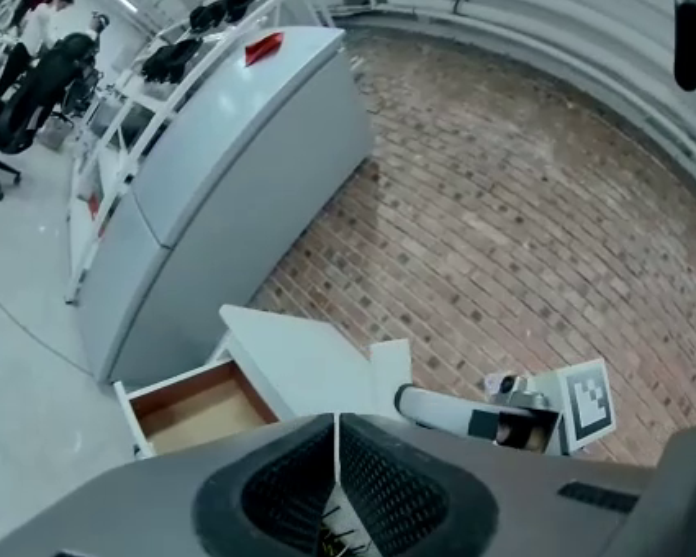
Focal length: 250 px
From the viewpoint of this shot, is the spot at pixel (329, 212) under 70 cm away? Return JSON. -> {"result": false}
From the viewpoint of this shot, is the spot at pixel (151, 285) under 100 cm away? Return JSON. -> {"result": true}
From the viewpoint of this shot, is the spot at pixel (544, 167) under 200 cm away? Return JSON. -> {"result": true}
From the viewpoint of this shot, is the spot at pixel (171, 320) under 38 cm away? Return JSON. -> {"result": false}
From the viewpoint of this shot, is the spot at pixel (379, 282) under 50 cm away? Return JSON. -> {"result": false}
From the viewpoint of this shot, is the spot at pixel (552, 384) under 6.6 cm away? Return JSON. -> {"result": false}
